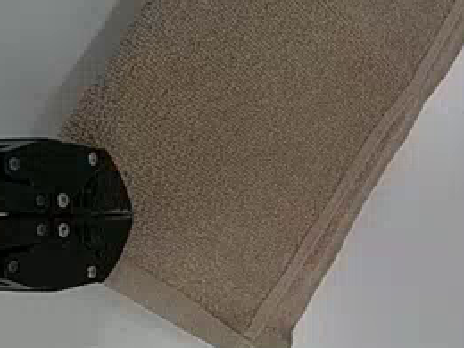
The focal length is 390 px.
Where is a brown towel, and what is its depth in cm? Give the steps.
Location: (250, 106)
Opposite edges: (122, 42), (372, 186)
Apparent size = √((372 − 122)² + (186 − 42)²) = 289 px
True size ≈ 17.2 cm
Depth = focal length × true size / apparent size = 390 × 17.2 / 289 = 23.2 cm
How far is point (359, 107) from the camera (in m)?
0.24
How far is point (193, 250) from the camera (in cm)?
22.2
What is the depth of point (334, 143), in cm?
24.3
